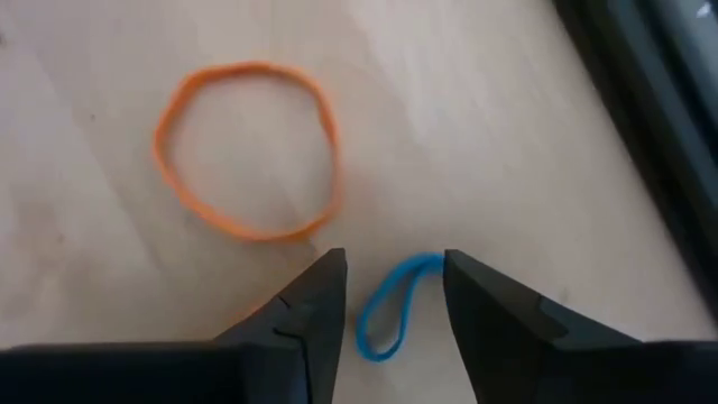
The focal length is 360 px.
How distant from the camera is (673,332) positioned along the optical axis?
128mm

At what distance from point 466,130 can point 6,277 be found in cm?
15.4

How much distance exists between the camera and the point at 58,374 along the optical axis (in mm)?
34

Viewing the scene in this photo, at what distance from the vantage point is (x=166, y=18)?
115mm

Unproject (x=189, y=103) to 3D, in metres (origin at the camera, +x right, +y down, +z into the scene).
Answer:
(-0.055, -0.032, 0.116)

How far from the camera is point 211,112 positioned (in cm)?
11.6

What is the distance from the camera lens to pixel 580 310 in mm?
125

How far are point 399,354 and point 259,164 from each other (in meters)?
0.078

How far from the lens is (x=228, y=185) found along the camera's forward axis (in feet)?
0.383

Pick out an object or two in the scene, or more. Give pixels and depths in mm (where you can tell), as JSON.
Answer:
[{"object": "orange rubber band", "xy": [248, 152]}, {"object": "wooden table", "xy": [102, 282], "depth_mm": 114}, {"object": "small blue rubber band", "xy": [393, 305]}]

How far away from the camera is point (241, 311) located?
0.383 feet

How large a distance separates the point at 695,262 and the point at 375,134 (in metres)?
0.123

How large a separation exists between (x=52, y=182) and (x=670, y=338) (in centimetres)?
21.5

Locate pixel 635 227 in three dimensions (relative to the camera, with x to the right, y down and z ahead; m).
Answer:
(0.098, 0.008, 0.127)

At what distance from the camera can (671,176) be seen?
122 millimetres
